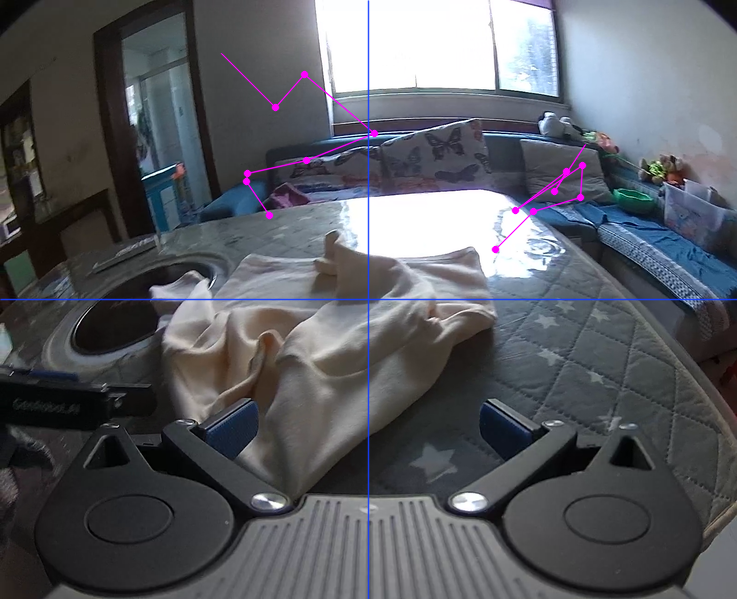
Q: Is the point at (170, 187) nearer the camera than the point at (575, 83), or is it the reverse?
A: point at (575, 83)
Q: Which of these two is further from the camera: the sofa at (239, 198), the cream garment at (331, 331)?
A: sofa
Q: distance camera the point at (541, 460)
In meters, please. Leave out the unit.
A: 0.07
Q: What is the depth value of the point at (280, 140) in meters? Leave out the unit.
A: 1.87
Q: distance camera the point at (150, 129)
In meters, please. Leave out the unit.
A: 2.98
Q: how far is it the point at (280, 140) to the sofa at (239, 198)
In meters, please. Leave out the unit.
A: 0.69
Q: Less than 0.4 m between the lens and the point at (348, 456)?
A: Yes.
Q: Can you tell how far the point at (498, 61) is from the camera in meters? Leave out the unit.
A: 2.16
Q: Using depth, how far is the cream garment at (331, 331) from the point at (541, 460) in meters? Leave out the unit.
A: 0.21
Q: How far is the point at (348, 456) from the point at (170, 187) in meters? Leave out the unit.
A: 3.67
